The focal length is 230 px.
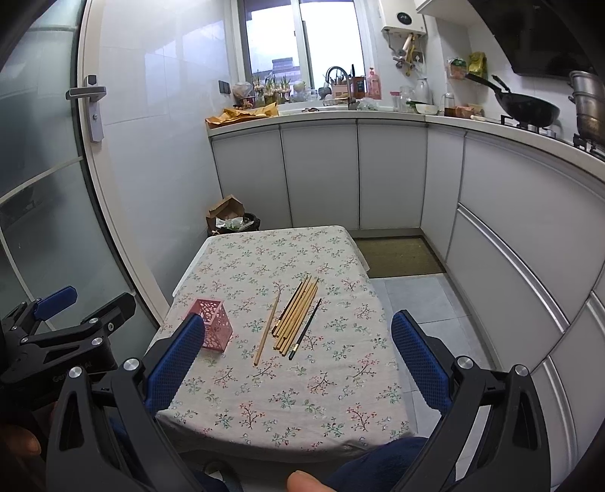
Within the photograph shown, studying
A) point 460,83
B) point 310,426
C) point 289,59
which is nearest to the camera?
point 310,426

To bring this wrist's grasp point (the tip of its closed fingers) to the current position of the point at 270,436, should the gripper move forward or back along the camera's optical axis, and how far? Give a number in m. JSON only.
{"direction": "forward", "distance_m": 0.184}

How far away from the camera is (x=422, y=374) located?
0.262ft

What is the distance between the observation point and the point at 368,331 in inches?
19.49

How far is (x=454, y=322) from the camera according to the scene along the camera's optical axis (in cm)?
80.4

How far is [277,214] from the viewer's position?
54.22 inches

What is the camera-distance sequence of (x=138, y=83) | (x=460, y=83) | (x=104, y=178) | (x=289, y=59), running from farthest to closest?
(x=289, y=59) → (x=460, y=83) → (x=138, y=83) → (x=104, y=178)

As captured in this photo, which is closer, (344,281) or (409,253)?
(344,281)

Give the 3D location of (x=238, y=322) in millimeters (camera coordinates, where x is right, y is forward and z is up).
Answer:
(-155, 571, -185)

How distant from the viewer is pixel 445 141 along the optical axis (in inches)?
33.74

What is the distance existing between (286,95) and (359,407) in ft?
6.140

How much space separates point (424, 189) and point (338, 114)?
65.2 cm

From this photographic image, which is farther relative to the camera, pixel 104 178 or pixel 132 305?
pixel 104 178

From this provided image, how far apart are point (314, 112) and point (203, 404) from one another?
123.9 cm

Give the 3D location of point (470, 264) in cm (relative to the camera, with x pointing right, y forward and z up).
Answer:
(71.4, 77.3, -5.5)

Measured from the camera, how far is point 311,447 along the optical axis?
290 mm

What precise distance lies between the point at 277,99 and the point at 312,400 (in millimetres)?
1819

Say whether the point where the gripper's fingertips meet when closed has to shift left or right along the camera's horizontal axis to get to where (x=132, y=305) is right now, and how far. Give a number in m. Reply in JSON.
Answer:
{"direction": "left", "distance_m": 0.126}

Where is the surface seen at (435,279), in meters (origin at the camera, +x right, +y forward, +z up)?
(0.703, 1.045, -0.147)

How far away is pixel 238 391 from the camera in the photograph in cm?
39.9

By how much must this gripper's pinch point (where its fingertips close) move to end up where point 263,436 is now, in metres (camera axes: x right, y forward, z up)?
(-0.062, 0.184, -0.290)

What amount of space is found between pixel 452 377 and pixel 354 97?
1716 mm

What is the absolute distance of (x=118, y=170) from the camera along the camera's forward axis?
54.6cm

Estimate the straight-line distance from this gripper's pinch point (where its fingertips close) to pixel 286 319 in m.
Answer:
0.455

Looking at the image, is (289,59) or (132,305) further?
(289,59)

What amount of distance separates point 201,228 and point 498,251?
1292 millimetres

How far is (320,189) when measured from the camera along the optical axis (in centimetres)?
127.0
